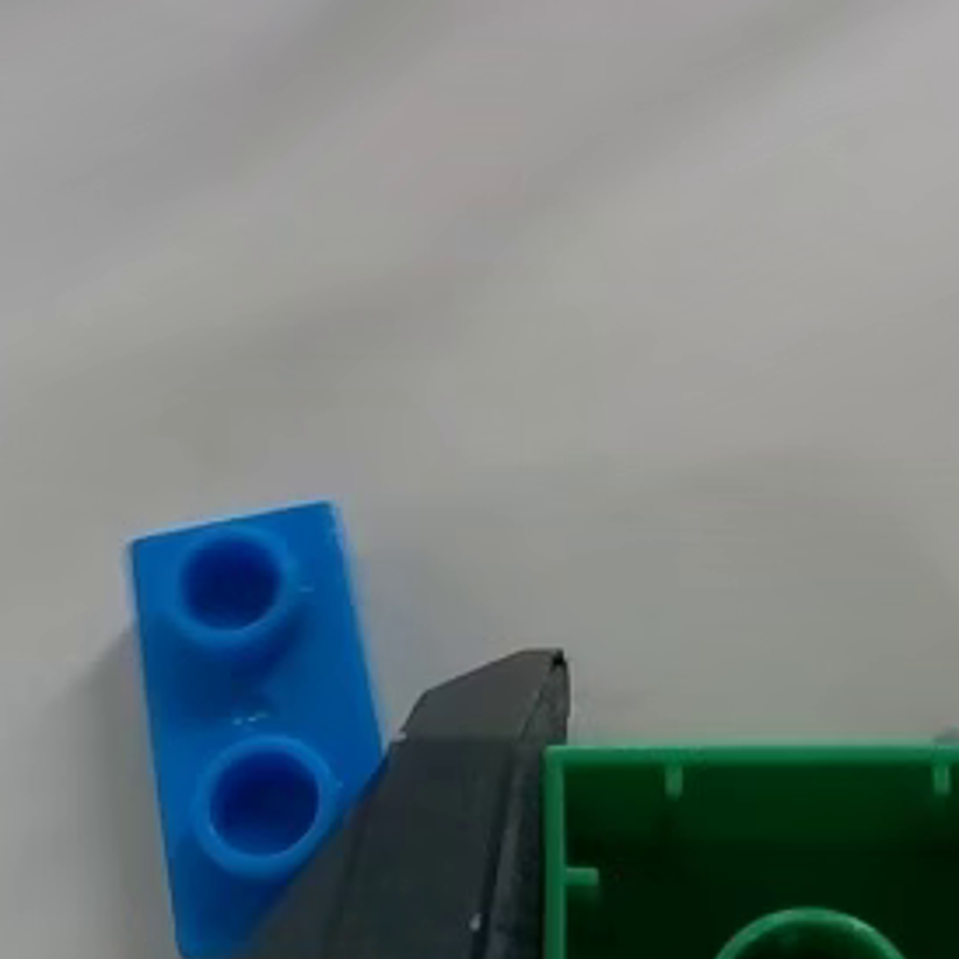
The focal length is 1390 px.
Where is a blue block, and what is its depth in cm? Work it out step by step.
Position in the image: (246, 624)
Edges: (150, 753), (376, 722)
Apparent span = √((376 - 150)² + (753 - 722)²) = 228 px
Real span ≈ 1.6 cm
Depth = focal length × real span / apparent span = 1390 × 1.6 / 228 = 9.8 cm
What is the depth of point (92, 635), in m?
0.114
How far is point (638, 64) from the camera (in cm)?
14.1
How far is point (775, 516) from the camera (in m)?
0.118
